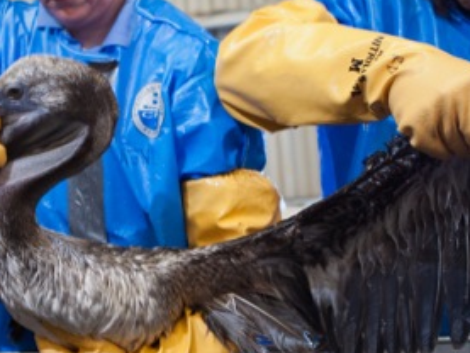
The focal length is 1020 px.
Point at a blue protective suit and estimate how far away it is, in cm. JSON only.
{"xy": [145, 126], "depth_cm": 153.0}
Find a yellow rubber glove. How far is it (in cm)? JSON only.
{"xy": [365, 85], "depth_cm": 116.8}
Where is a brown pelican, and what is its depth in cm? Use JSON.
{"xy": [331, 274], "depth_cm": 131.4}
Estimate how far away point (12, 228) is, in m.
1.321
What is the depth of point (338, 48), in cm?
118.5
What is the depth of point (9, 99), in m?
1.304
